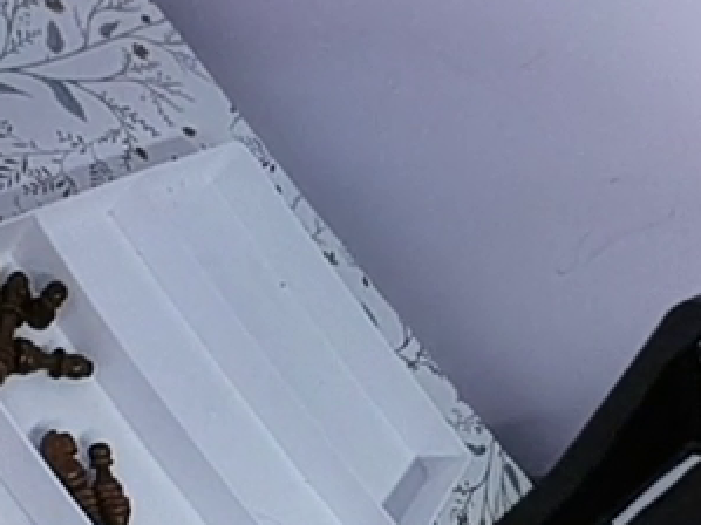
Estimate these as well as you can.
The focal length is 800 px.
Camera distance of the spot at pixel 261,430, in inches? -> 17.6 inches.
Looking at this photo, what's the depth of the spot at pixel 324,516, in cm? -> 43.3 centimetres.
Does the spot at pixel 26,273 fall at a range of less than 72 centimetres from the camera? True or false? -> True.
